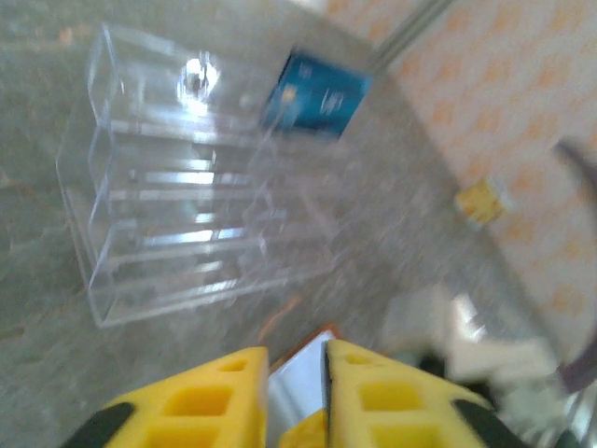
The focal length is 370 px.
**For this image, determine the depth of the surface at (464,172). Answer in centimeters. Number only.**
75

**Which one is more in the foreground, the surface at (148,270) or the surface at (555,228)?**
surface at (148,270)

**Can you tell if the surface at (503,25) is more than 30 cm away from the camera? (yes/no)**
yes

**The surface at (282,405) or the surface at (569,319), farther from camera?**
surface at (569,319)

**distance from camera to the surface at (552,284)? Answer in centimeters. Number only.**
64

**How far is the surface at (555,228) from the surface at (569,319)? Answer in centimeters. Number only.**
16

